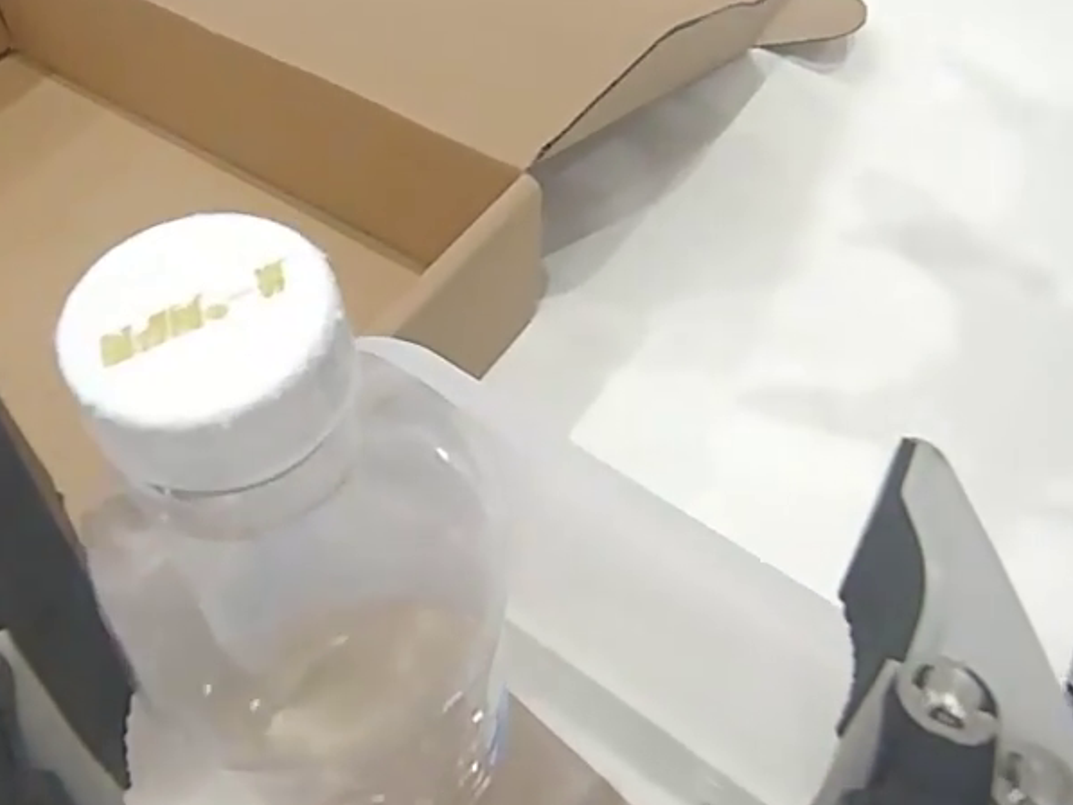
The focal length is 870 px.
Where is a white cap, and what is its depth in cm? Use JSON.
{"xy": [205, 344], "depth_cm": 10.3}
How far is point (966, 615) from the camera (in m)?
0.093
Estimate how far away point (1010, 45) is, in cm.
40.7
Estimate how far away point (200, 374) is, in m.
0.100
